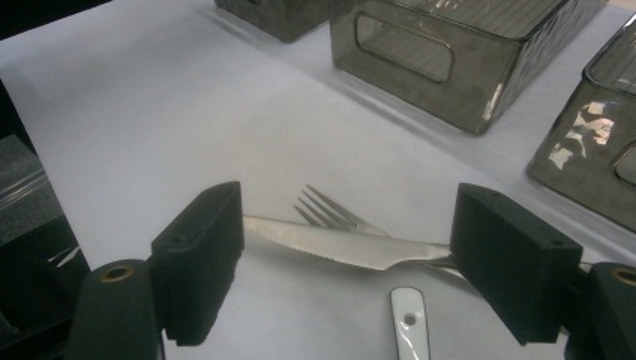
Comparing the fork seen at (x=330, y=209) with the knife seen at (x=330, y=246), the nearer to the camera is the knife.
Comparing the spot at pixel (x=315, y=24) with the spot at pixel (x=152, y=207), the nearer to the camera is the spot at pixel (x=152, y=207).
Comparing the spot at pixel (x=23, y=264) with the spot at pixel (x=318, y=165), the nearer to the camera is the spot at pixel (x=318, y=165).
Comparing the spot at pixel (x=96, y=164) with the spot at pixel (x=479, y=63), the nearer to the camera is the spot at pixel (x=479, y=63).
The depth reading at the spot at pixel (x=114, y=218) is 225 millimetres.
